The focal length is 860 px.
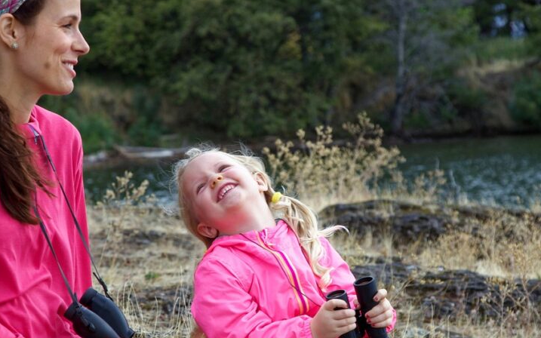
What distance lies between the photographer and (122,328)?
2332mm

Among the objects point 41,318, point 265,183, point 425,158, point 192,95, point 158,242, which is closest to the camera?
point 41,318

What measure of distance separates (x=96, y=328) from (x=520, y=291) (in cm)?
381

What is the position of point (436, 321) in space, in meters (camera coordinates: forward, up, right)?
(5.19, -0.93, 1.02)

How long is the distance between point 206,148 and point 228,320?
91cm

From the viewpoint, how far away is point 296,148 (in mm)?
24856

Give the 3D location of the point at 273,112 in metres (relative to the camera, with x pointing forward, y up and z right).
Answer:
(30.48, 1.99, 0.11)

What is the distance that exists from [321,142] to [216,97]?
21.9m

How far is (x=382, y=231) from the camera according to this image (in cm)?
768

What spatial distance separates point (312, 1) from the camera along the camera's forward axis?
101 ft

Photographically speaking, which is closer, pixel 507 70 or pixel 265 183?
pixel 265 183

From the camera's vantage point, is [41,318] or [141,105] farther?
[141,105]

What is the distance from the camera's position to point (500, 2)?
42.3 m

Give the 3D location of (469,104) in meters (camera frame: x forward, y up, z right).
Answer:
(32.63, 2.49, 7.66)

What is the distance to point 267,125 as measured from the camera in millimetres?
30006

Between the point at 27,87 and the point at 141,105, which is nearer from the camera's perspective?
the point at 27,87

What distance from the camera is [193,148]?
3328mm

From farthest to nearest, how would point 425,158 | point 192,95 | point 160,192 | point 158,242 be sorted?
point 192,95 → point 425,158 → point 160,192 → point 158,242

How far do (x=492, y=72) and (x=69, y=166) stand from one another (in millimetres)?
33396

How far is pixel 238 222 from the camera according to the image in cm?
296

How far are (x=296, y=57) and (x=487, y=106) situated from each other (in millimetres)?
7730

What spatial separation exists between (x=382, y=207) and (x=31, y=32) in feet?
20.5

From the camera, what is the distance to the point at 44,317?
221 cm
